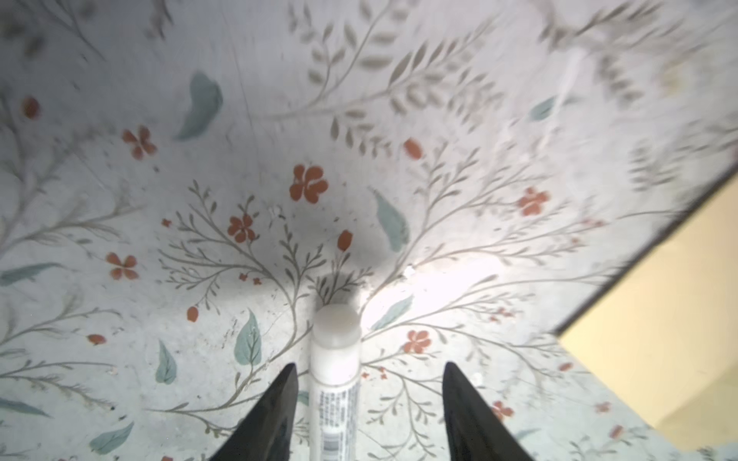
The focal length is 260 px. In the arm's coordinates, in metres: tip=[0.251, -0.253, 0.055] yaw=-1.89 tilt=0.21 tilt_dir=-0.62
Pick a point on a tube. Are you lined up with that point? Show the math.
Tube: pixel (334, 359)
Spot straight below the gripper: (363, 335)
Gap right in the image ≈ -0.014 m
Gap up in the image ≈ -0.007 m
Image right, in the arm's axes = (cos(yaw), sin(yaw)) = (cos(-1.89), sin(-1.89)) = (-0.314, -0.949)
Image up, in the arm's axes = (-sin(yaw), cos(yaw)) = (0.949, -0.314)
Move = gap right × image right + gap up × image up = -0.014 × (-0.314, -0.949) + (-0.007) × (0.949, -0.314) = (-0.002, 0.015) m
New position = tip + move = (0.251, -0.253) + (-0.002, 0.015) = (0.249, -0.238) m
Length of the move = √((-0.002)² + 0.015²) = 0.015 m
Lined up (within 0.02 m)? 0.015 < 0.02, so yes
